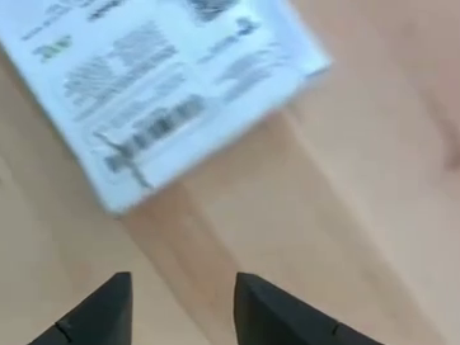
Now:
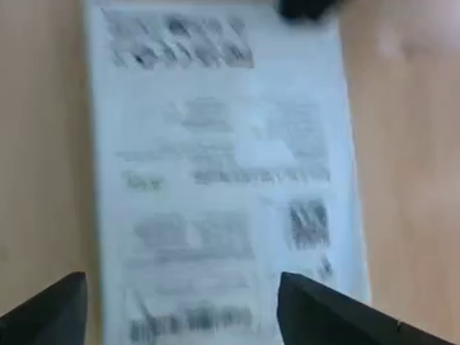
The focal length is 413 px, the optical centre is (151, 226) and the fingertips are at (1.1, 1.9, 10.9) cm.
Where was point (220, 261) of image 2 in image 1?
[150, 72]
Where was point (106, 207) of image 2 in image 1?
[36, 85]
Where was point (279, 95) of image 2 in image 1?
out of view
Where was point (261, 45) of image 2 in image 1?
out of view
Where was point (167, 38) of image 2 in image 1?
out of view
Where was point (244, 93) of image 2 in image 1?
out of view
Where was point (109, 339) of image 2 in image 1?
[96, 181]
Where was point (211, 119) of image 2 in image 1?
out of view
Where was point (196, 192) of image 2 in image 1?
[98, 29]
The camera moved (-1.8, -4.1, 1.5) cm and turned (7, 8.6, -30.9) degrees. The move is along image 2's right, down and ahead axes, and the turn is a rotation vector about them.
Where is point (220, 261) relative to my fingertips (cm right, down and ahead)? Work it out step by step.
Same point in image 1: (150, 72)
Lens distortion: small
With the camera's turn undone = (150, 72) rotated by (-7, -8.6, 30.9) degrees = (155, 130)
Disparity in y = 130 - 261 = -131 px
Pixels from centre = 130 - 226 = -96 px
Depth = (focal length * move down - pixels from centre * move ahead) / disparity = (413 * (-4.1) - (-96) * 1.5) / (-131) = (-1693.3 - (-144)) / (-131) = -1549.3 / (-131) = 11.8 cm
Right of the camera = (x - centre x) * depth / focal length = (220 - 151) * 11.8 / 413 = 2.0 cm
Down from the camera = (y - centre y) * depth / focal length = (261 - 226) * 11.8 / 413 = 1.0 cm
Offset = (right, down, depth) - fingertips = (2.0, 1.0, 11.8) - (1.1, 1.9, 10.9) = (0.9, -0.9, 0.9) cm
Between the fingers? maybe
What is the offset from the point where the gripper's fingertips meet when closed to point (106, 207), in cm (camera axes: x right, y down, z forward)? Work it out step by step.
Same point in image 1: (36, 85)
Lens distortion: small
With the camera's turn undone = (36, 85) rotated by (-7, -8.6, 30.9) degrees = (53, 78)
Disparity in y = 78 - 207 = -129 px
Pixels from centre = 78 - 226 = -148 px
Depth = (focal length * move down - pixels from centre * move ahead) / disparity = (413 * (-4.1) - (-148) * 1.5) / (-129) = (-1693.3 - (-222)) / (-129) = -1471.3 / (-129) = 11.4 cm
Right of the camera = (x - centre x) * depth / focal length = (106 - 151) * 11.4 / 413 = -1.2 cm
Down from the camera = (y - centre y) * depth / focal length = (207 - 226) * 11.4 / 413 = -0.5 cm
Offset = (right, down, depth) - fingertips = (-1.2, -0.5, 11.4) - (1.1, 1.9, 10.9) = (-2.3, -2.4, 0.5) cm
Between the fingers? no
